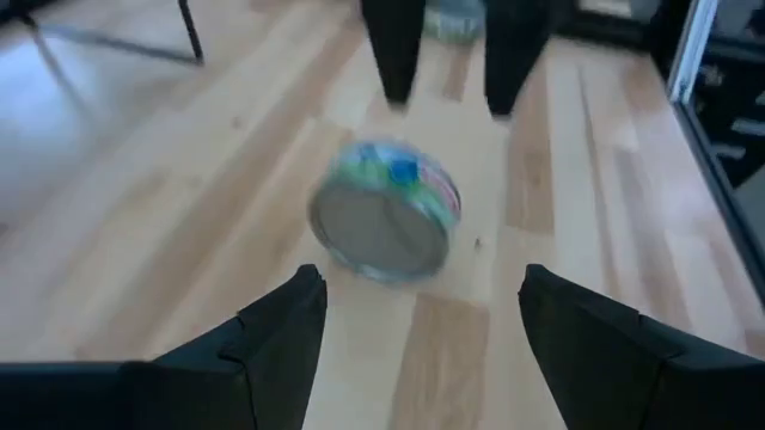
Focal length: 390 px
* **the green-labelled tuna tin at (386, 204) distance (gripper tips):** 0.09 m.
